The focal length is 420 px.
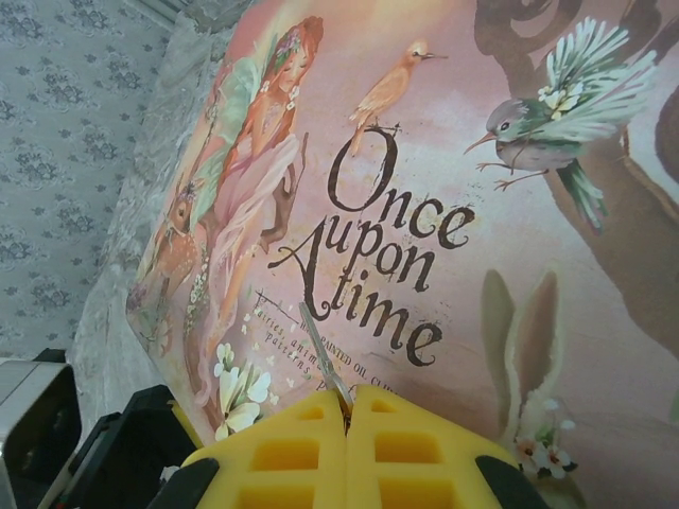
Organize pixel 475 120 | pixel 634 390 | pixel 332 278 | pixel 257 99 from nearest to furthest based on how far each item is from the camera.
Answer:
pixel 634 390, pixel 475 120, pixel 332 278, pixel 257 99

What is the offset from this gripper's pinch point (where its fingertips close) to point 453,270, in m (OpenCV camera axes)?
(0.025, -0.032, 0.002)

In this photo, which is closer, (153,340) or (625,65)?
(625,65)

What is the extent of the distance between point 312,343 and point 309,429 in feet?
0.162

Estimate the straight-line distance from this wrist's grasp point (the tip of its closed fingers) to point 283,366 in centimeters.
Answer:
4.0

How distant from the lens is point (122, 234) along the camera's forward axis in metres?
0.530

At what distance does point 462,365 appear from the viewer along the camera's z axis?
0.088 meters

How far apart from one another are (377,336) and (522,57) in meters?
0.075

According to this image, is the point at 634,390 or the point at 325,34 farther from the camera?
the point at 325,34

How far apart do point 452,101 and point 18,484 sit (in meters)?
0.184

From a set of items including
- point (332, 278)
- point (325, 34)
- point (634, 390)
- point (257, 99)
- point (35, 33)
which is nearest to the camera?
point (634, 390)

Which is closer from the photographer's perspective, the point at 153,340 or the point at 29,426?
the point at 29,426

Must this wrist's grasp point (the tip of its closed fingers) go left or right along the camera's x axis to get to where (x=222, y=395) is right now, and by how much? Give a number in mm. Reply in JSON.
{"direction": "left", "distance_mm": 43}

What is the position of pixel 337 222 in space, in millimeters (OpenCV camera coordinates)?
(-1, -10, 127)

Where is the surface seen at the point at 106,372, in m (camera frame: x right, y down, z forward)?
(-0.260, 0.131, 0.456)

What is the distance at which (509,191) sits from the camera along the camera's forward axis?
0.090m

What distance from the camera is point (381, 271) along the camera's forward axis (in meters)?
0.110

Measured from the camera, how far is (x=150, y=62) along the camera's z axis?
0.651m

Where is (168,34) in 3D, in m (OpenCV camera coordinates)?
(-0.279, -0.356, 0.662)

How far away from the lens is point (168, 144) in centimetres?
49.6

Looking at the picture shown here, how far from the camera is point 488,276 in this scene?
8.9 centimetres

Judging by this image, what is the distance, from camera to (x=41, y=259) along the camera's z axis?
58.4 cm

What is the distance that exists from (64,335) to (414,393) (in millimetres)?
682

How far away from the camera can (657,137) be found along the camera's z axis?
0.073 meters

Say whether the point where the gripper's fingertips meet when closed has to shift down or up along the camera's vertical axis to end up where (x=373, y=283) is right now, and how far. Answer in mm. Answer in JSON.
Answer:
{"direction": "up", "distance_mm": 28}

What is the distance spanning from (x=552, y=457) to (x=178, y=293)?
161 mm

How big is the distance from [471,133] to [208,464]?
0.293 ft
